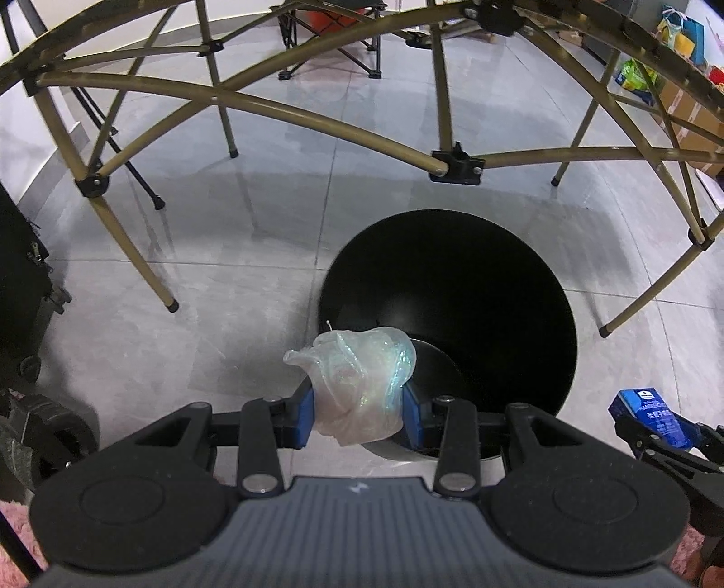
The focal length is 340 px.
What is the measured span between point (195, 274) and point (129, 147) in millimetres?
345

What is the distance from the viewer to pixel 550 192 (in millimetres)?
717

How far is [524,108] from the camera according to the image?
92.7cm

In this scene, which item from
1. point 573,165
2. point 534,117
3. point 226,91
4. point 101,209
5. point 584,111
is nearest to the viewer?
point 226,91

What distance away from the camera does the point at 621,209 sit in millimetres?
722

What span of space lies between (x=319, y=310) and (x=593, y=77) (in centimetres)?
27.5

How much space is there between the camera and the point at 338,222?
24.88 inches

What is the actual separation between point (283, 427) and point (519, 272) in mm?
276

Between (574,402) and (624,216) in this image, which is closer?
(574,402)

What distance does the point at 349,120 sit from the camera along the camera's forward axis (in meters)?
0.806

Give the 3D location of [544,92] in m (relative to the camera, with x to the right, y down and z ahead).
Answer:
(0.760, -0.870, 1.042)

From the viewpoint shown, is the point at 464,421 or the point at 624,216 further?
the point at 624,216

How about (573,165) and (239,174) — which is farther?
(573,165)

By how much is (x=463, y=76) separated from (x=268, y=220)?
964mm

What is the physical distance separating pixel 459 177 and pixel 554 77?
62.87 inches

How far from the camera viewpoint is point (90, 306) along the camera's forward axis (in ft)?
1.731

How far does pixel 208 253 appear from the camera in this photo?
1.943 ft

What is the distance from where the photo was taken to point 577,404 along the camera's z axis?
1.560 feet

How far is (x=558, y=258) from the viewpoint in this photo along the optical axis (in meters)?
0.617

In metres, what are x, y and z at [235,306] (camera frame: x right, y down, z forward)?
(-0.209, 0.007, 0.541)

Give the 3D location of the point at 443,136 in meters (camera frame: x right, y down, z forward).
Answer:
(0.077, -0.154, 0.281)

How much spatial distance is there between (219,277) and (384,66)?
0.979 meters

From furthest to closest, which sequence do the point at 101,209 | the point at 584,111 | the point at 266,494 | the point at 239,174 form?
the point at 584,111 > the point at 239,174 > the point at 101,209 > the point at 266,494
